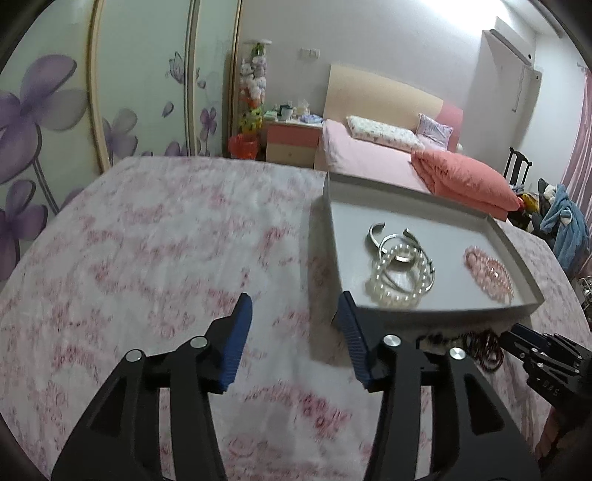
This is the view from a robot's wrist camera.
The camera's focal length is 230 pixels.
How far from the camera would you say the spot at column 261, row 199 is, in centimeters? Just the number.
29.0
Quick one: depth of the spot at column 282, row 160, in centimeters? Just the number.
193.2
Which object, the spot at column 363, row 325 or the spot at column 358, row 118, has more distance to the camera?
spot at column 358, row 118
Between the spot at column 310, row 199 and the spot at column 443, row 145, which is at greater depth?
spot at column 443, row 145
Report the depth value at the spot at column 427, row 257. [centimeters] Just the number.
22.8
how far away is the spot at column 310, row 199 from the spot at column 261, row 199
[centimeters] Just the number.
6.5
Say how far the spot at column 443, row 145 is from the spot at column 358, row 118. [centimeters] Just the number.
92.9
